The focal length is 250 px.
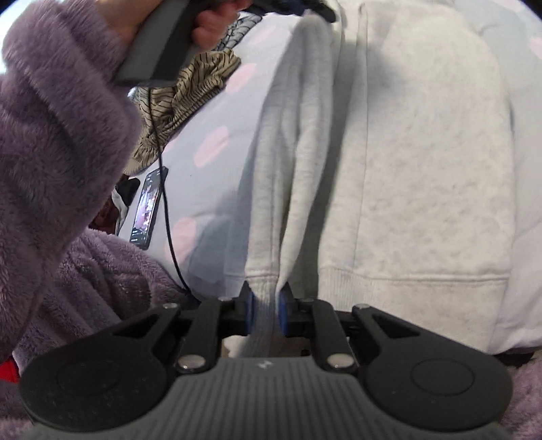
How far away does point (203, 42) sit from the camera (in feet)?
0.469

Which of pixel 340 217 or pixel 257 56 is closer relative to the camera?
pixel 340 217

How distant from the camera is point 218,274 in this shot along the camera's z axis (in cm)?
27.8

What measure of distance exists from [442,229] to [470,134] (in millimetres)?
73

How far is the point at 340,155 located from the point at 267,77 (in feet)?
0.805

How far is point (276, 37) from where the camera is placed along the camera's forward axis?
0.397 metres

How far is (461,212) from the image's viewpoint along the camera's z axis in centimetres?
12.0

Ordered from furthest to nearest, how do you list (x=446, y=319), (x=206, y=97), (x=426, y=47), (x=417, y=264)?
(x=206, y=97) > (x=426, y=47) > (x=417, y=264) > (x=446, y=319)

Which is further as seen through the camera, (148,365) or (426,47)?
(426,47)

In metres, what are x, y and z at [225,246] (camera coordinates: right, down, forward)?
(-0.047, 0.021, 0.284)

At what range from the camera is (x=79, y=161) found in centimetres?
12.0

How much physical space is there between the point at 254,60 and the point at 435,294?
1.538ft

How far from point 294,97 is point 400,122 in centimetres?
8.8

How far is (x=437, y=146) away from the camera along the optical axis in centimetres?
14.2

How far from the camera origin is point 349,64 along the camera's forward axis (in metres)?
0.219

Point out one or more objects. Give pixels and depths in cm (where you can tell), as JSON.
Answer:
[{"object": "phone", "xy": [147, 210], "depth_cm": 43.7}, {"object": "purple fleece sleeve", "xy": [61, 118]}, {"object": "sweatshirt", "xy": [423, 152], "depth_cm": 14.9}, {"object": "black cable", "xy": [165, 204]}]

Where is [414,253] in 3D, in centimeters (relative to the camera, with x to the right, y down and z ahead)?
(9.1, 1.6, 13.7)

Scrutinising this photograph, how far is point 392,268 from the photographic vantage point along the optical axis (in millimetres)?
144
